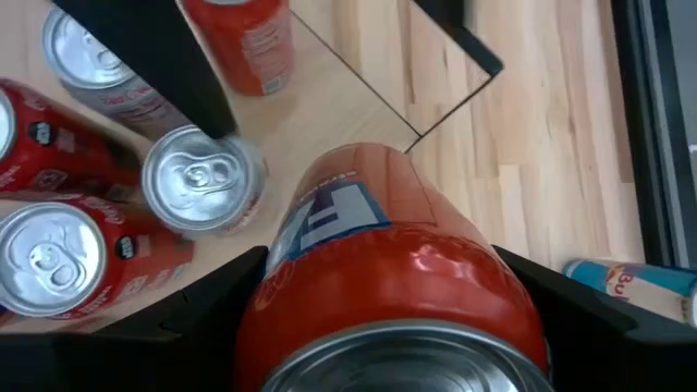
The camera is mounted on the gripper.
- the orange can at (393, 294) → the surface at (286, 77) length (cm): 28.1
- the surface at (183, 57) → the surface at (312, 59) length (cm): 25.0
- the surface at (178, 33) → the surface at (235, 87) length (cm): 20.9
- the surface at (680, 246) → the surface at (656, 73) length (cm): 18.9
